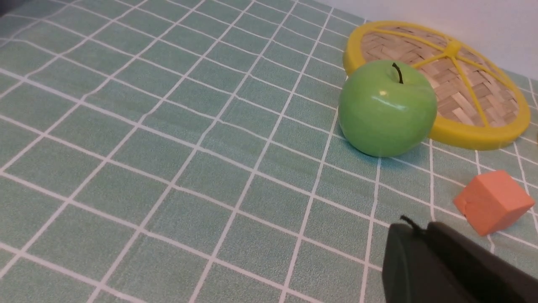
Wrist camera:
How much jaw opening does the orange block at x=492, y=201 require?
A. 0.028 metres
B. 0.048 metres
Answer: B. 0.048 metres
